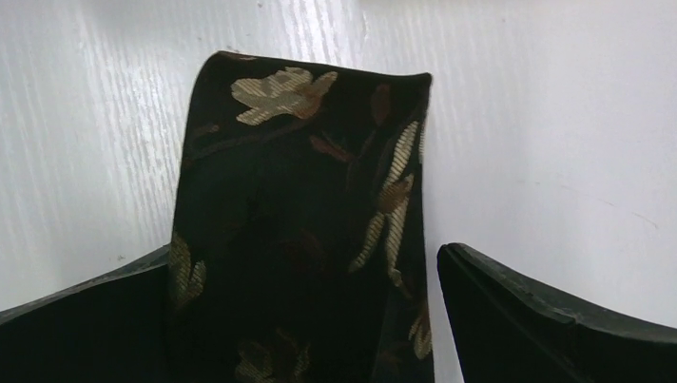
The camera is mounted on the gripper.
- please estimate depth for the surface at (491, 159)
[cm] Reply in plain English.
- The distance between the lens and the surface at (491, 159) is 16.9 centimeters.
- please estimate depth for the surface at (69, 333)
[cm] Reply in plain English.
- The distance between the lens and the surface at (69, 333) is 7.2 centimeters.
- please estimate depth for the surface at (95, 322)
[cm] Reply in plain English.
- The distance between the lens and the surface at (95, 322) is 8.0 centimeters.
